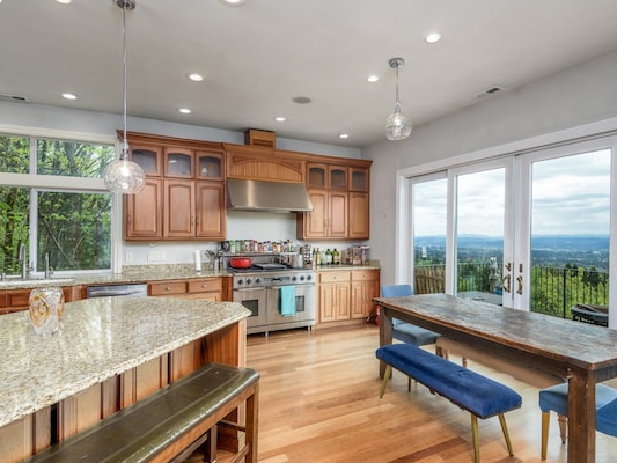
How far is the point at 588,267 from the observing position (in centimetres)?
291

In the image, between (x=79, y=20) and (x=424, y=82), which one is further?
(x=424, y=82)

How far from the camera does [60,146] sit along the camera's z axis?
422cm

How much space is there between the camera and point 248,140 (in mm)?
4933

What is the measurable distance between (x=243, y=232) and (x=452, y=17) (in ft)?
12.2

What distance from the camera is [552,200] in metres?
3.19

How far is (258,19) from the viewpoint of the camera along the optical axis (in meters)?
2.37

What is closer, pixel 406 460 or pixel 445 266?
pixel 406 460

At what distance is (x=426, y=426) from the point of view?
2.42 metres

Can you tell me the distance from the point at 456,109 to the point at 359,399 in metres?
3.32

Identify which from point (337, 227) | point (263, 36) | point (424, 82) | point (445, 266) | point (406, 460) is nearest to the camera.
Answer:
point (406, 460)

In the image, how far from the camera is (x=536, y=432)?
2.32 metres

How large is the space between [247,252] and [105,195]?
1.94m

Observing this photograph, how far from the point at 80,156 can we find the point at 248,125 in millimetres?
2089

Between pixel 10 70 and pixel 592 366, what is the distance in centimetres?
478

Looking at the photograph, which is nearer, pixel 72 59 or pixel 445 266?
pixel 72 59

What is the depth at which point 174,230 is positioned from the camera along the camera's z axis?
4463 mm

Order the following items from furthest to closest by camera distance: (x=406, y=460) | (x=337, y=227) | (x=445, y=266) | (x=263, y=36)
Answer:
(x=337, y=227) > (x=445, y=266) > (x=263, y=36) > (x=406, y=460)

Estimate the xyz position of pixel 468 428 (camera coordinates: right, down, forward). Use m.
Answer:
(1.14, 1.41, 2.39)

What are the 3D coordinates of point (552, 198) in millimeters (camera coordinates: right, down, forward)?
(2331, -314, 3188)

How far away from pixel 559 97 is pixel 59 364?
3.99 meters

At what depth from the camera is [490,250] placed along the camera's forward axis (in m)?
3.74

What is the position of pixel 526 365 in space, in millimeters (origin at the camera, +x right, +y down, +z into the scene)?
(1234, 757, 1886)
